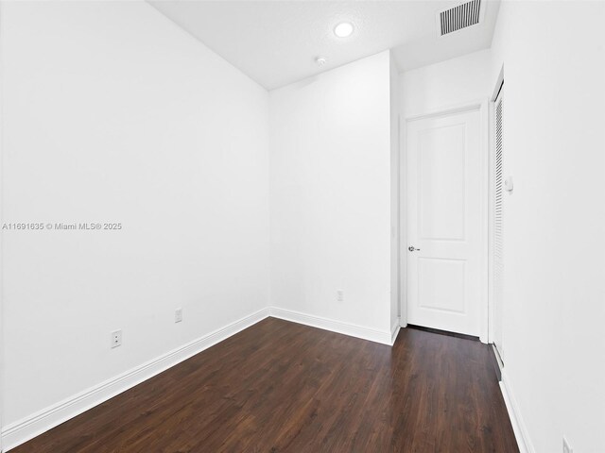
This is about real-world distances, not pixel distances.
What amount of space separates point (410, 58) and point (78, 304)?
3499mm

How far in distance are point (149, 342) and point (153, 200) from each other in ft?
3.64

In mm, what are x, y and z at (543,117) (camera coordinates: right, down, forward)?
(1033, -469, 1175)

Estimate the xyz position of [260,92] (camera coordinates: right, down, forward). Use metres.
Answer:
(-0.51, -1.64, 3.33)

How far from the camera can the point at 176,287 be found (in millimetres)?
2332

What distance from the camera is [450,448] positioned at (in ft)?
4.71

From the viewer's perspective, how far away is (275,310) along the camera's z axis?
341 cm

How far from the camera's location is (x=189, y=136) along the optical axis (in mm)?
2438

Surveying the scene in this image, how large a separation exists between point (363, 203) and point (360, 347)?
1400mm

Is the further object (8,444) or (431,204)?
(431,204)

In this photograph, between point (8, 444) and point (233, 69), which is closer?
point (8, 444)

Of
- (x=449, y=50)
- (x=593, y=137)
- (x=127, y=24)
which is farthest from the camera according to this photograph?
(x=449, y=50)

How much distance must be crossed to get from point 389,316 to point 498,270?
1.04 m

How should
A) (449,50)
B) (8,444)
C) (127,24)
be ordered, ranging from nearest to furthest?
(8,444) < (127,24) < (449,50)

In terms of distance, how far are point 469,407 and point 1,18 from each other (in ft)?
11.4

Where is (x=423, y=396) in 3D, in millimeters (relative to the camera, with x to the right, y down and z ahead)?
(823, 1156, 1854)

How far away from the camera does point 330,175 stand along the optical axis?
2998 millimetres

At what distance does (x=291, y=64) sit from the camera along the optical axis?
9.47 ft

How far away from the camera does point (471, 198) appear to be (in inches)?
107

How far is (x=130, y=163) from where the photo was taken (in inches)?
78.7

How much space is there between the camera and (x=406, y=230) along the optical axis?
10.0 ft

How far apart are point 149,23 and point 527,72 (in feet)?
8.39
